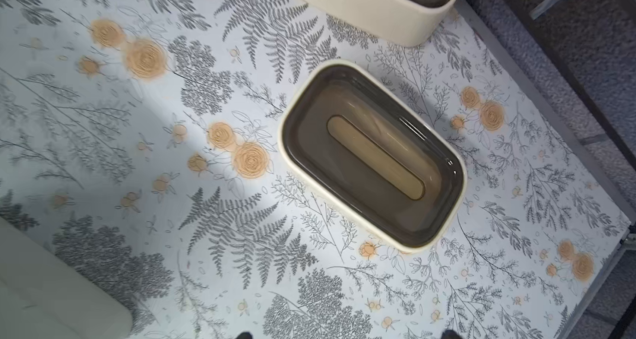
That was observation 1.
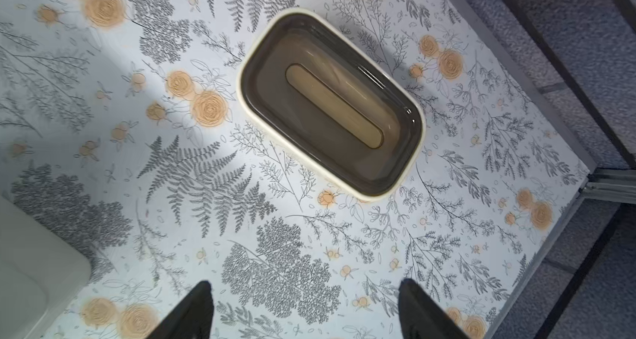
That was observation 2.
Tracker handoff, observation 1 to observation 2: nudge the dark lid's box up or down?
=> up
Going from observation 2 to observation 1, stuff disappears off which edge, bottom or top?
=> bottom
